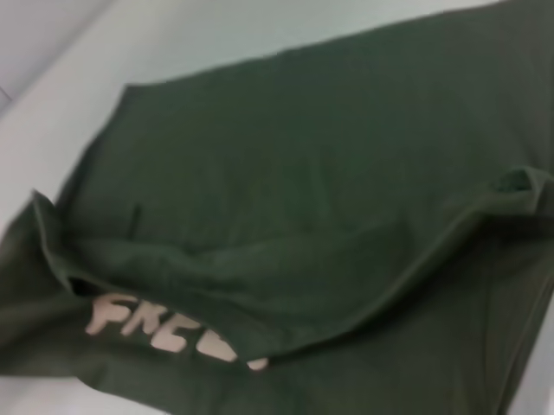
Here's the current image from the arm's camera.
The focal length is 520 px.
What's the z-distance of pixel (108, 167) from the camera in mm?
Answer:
588 millimetres.
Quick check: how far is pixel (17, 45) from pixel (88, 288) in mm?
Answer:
646 millimetres.
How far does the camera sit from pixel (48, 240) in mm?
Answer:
464 millimetres.
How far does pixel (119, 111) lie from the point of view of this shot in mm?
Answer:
683 millimetres.
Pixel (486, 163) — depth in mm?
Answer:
362 millimetres.
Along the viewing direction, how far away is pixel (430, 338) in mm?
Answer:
288 millimetres.
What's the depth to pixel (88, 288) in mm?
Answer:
439 millimetres.
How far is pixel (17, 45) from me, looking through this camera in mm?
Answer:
902 millimetres.
